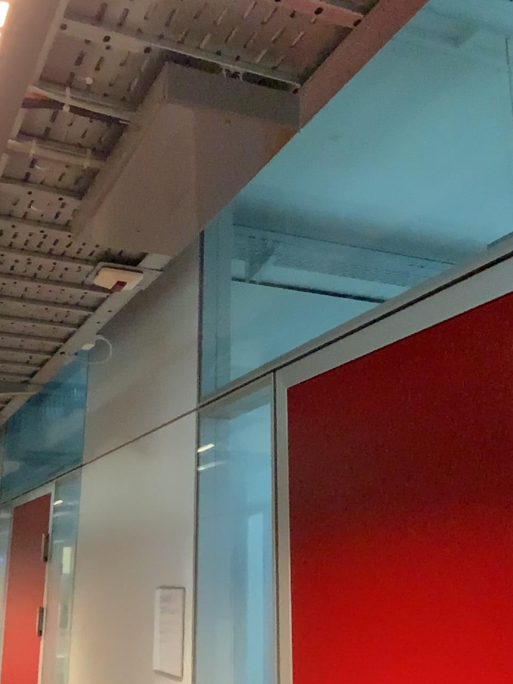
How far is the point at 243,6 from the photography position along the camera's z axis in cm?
94

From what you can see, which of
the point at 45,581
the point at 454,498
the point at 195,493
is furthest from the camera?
the point at 45,581

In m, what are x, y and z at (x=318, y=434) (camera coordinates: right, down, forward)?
(0.12, 0.18, 1.65)

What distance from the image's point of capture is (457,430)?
1.26m

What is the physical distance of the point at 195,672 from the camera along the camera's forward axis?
6.80 ft

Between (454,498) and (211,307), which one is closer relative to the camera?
(454,498)

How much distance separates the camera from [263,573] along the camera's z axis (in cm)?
212

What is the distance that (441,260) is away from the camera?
11.4 ft

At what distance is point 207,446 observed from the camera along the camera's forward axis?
7.36 ft

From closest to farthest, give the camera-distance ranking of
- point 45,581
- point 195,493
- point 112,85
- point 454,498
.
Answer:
point 112,85 → point 454,498 → point 195,493 → point 45,581

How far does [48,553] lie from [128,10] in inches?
140

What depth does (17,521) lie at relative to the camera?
4.33 metres

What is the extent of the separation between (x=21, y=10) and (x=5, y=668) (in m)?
4.03

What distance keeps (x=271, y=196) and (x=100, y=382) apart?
1.09 m

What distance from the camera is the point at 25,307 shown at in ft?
6.48

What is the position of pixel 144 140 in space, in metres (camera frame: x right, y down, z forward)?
(-0.15, -0.26, 1.09)

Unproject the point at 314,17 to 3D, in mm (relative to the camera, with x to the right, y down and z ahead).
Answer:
(67, -373, 963)

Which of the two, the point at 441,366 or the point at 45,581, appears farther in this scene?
the point at 45,581

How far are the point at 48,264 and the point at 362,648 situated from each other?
3.03 feet

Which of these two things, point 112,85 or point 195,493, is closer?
point 112,85

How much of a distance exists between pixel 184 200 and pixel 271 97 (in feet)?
0.85

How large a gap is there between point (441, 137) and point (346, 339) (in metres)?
1.53

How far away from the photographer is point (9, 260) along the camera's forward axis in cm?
166
